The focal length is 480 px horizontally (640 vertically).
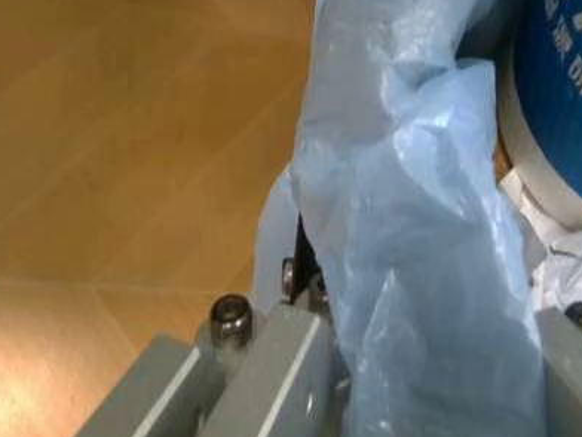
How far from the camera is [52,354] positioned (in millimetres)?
767

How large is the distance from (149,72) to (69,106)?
0.455ft

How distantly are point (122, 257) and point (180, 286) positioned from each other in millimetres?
98

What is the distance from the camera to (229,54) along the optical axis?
3.078 feet

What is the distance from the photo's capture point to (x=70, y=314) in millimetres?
785

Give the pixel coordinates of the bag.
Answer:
(416,262)

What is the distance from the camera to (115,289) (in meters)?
0.806

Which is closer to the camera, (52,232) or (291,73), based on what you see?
(52,232)

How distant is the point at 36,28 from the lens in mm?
867

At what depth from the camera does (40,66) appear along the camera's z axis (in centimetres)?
85.6

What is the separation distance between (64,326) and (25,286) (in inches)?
2.92

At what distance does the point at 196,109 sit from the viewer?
2.954ft

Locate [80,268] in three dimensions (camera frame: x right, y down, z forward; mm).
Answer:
(-327, 57, 802)

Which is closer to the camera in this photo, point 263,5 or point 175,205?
point 175,205

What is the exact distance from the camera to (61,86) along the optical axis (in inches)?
33.71

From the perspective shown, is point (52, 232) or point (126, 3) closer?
point (52, 232)

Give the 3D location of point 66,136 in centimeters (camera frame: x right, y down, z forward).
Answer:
(-37.1, -10.4, 84.1)

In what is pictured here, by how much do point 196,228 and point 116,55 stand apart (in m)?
0.279
